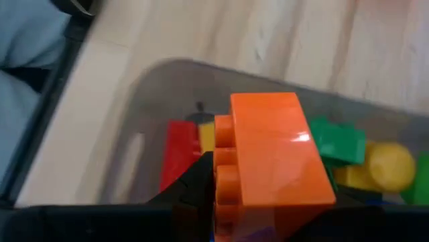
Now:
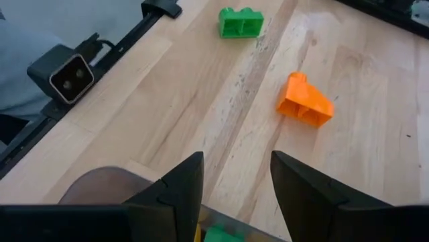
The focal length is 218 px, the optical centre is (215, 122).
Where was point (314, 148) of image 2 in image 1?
[409, 14]
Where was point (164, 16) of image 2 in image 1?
out of view
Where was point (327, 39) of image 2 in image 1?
out of view
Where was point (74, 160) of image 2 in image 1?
[118, 81]
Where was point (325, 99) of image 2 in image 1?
out of view
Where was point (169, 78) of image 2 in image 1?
out of view
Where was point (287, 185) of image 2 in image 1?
on the gripper
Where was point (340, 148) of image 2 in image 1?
out of view
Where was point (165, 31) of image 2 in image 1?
out of view
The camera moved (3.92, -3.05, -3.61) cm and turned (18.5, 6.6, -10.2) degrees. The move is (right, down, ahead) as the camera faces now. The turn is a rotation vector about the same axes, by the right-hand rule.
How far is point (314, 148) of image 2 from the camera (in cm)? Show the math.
Match in image 1: (409, 14)
Lens distortion: small
Without the rotation = (409, 14) rotated by (-18.5, -6.6, 10.2) degrees = (364, 124)
Shift in x = 364 − 314 = 50 px
Pixels from centre = 364 − 215 = 149 px
Depth = (focal length × move right − pixels from centre × move ahead) ÷ shift = (218 × 3.92 − 149 × (-3.61)) ÷ 50 = (854.56 − (-537.89)) ÷ 50 = 1392.45 ÷ 50 = 27.8 cm
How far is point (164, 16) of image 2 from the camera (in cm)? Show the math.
Match in image 1: out of view, so can't triangulate
Depth by eye ≈ 34.1 cm
